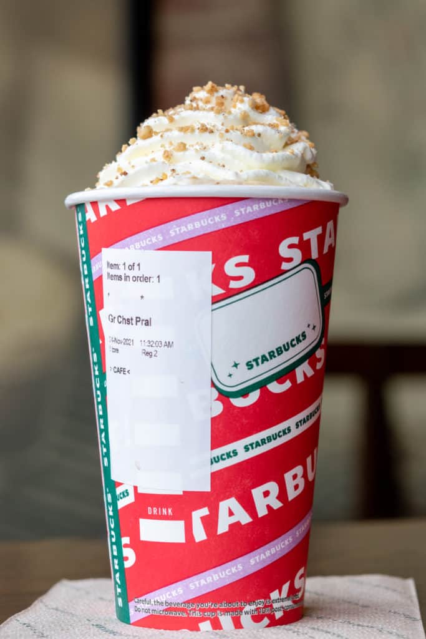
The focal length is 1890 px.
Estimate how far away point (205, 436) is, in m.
0.557
